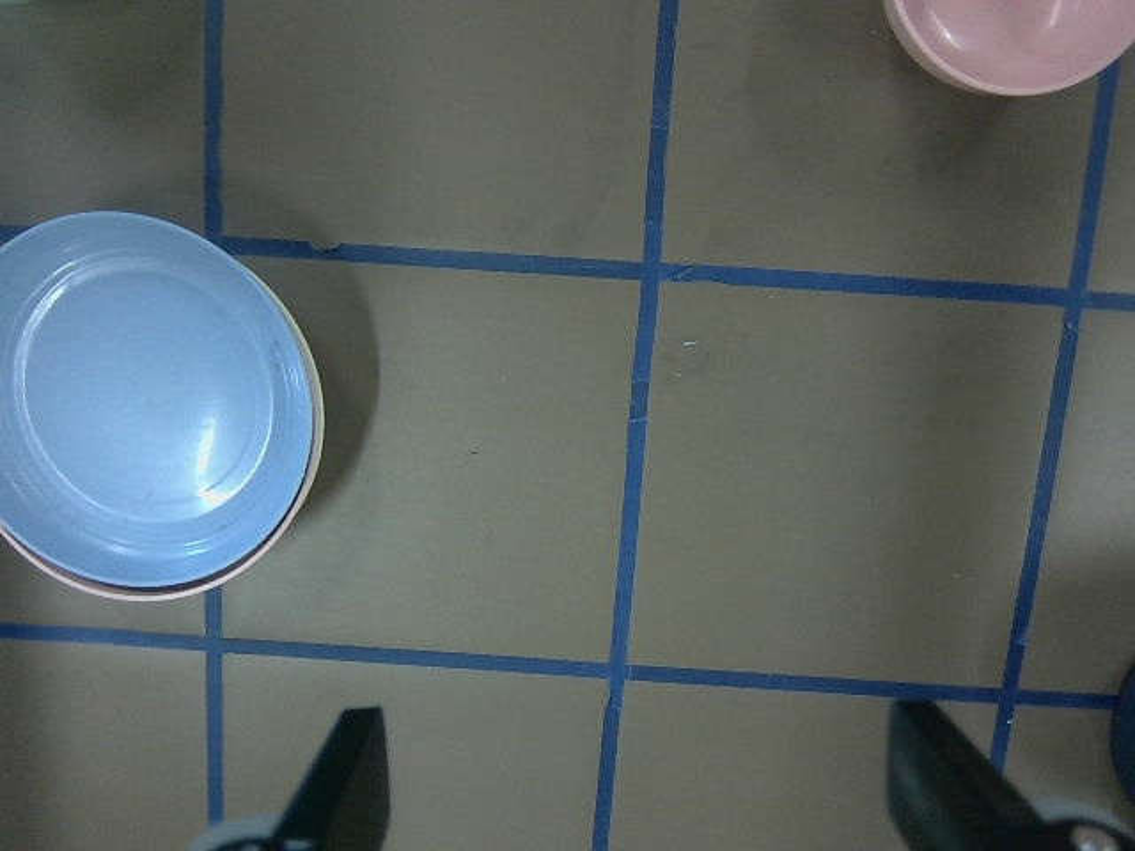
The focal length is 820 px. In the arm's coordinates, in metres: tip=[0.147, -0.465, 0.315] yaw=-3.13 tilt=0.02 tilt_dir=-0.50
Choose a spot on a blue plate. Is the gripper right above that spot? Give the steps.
Blue plate: at (160, 403)
Spot straight below the gripper: (602, 468)
Gap right in the picture ≈ -0.253 m
Gap up in the picture ≈ 0.044 m
Picture right, in the arm's axes = (cos(yaw), sin(yaw)) = (cos(-3.13), sin(-3.13)) = (-1.000, -0.012)
Picture up, in the arm's axes = (-sin(yaw), cos(yaw)) = (0.012, -1.000)
Move = gap right · picture right + gap up · picture up = -0.253 · (-1.000, -0.012) + 0.044 · (0.012, -1.000) = (0.254, -0.041) m
Target = tip + move = (0.147, -0.465) + (0.254, -0.041) = (0.401, -0.506) m
Length of the move = √(0.254² + (-0.041)²) = 0.257 m
Lined up (within 0.02 m)? 0.257 ≥ 0.02, so no
